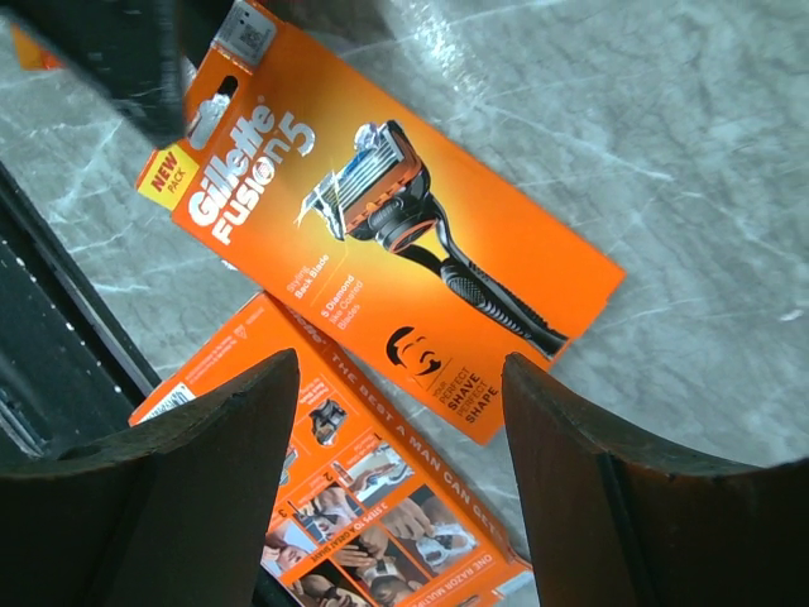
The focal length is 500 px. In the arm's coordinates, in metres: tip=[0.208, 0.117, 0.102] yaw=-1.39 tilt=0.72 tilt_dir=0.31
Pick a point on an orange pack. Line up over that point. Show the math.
Orange pack: pixel (420, 259)
Going straight down, the gripper lands at: (421, 318)
Error right in the picture ≈ 0.000 m
Error up in the picture ≈ 0.025 m
Picture right, in the arm's axes = (cos(yaw), sin(yaw)) = (cos(-1.39), sin(-1.39)) = (0.180, -0.984)
Picture up, in the arm's axes = (-sin(yaw), cos(yaw)) = (0.984, 0.180)
Move = error right × picture right + error up × picture up = 0.000 × (0.180, -0.984) + 0.025 × (0.984, 0.180) = (0.025, 0.004) m
Goal = tip + move = (0.208, 0.117) + (0.025, 0.004) = (0.233, 0.121) m
Length of the move = √(0.025² + 0.004²) = 0.025 m
Lined up before the move (within 0.02 m)? 0.025 ≥ 0.02, so no
